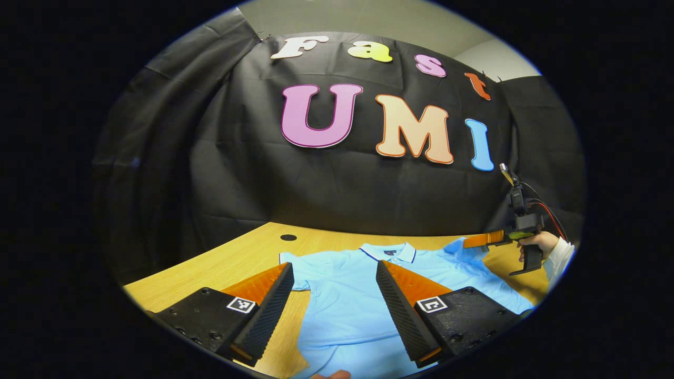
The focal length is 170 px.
- the point at x=353, y=83 observed depth: 53.7 cm.
- range the point at x=299, y=166 to the point at x=360, y=269: 42.9 cm.
- the point at x=299, y=166 z distance from camera: 57.9 cm.
